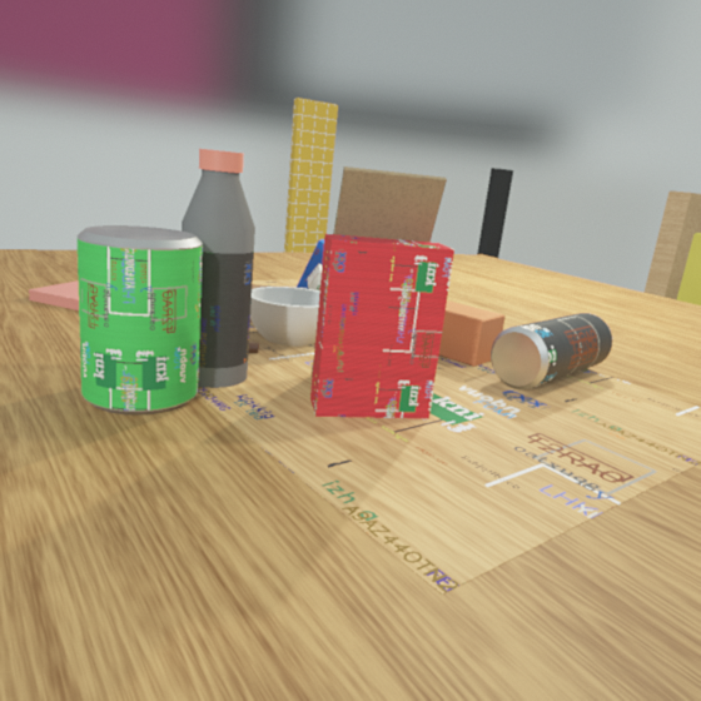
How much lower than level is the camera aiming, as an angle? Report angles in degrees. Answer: about 17°
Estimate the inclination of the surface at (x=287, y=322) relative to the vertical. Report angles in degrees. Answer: about 12°
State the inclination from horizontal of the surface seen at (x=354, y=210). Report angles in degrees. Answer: about 69°
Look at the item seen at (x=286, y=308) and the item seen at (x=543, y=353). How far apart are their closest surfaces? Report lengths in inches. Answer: about 5.7 inches
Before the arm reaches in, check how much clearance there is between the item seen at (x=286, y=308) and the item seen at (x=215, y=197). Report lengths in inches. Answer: about 2.5 inches
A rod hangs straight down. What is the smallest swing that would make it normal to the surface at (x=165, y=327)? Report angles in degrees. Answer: about 90°
